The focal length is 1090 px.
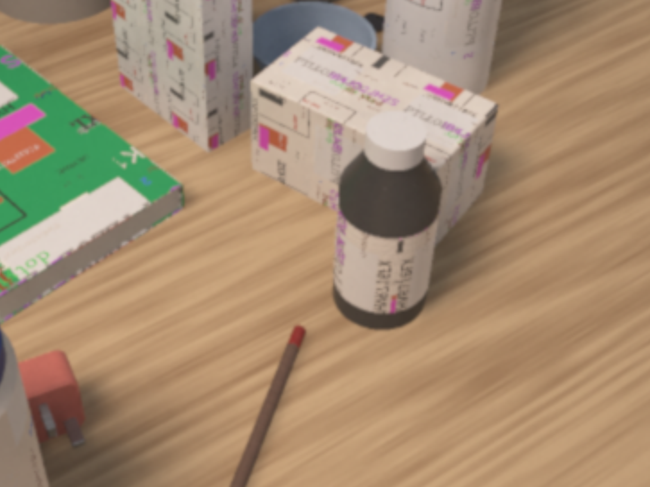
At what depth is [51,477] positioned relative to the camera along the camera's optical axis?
0.53 meters

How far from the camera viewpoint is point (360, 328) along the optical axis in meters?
0.60

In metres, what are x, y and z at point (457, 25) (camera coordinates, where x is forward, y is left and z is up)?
(0.692, -0.085, 0.140)

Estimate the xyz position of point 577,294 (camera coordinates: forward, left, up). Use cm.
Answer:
(62.8, -14.4, -2.9)

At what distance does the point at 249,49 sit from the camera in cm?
67.0

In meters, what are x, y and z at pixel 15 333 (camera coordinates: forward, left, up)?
(0.592, 0.169, -0.049)

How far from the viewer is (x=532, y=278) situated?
0.64 metres

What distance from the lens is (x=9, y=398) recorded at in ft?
1.33

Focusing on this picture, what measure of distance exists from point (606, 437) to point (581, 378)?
0.122 ft

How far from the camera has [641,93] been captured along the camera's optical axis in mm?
759

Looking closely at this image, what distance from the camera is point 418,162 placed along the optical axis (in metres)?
0.54

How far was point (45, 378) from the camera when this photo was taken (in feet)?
1.72

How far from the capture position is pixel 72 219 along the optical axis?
62.5 centimetres
